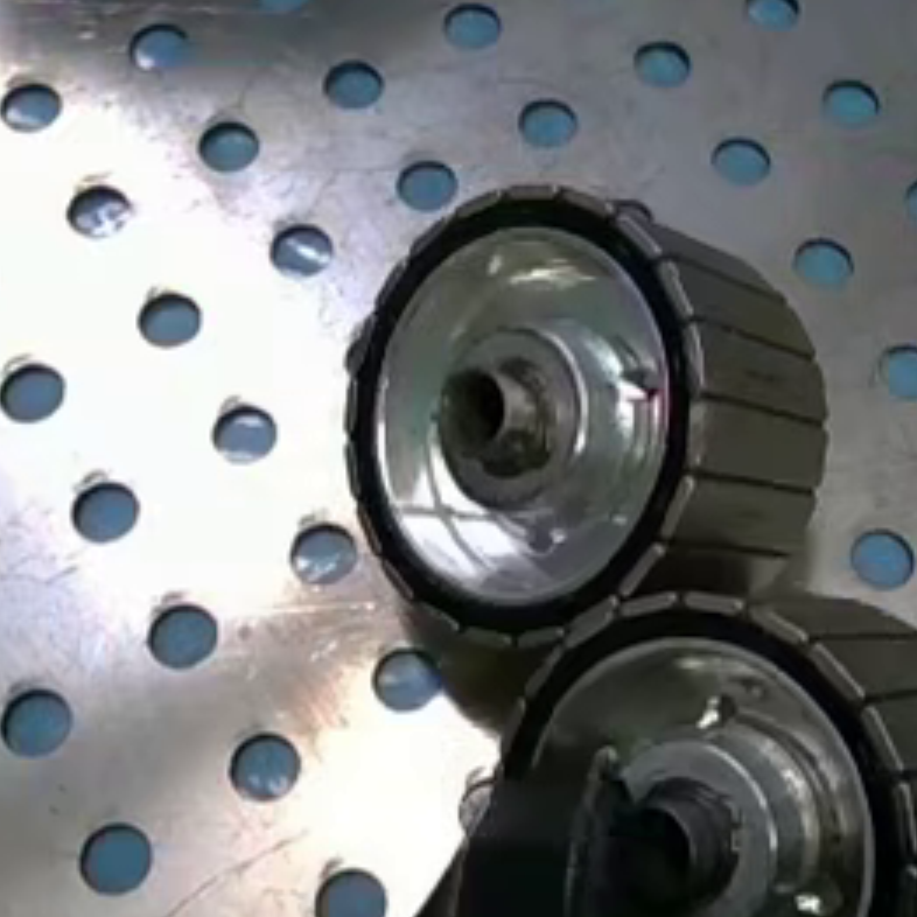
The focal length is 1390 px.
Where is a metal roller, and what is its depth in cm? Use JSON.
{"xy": [582, 407], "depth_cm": 11.9}
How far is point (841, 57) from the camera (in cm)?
16.4
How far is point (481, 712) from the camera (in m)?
0.136
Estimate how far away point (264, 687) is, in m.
0.135
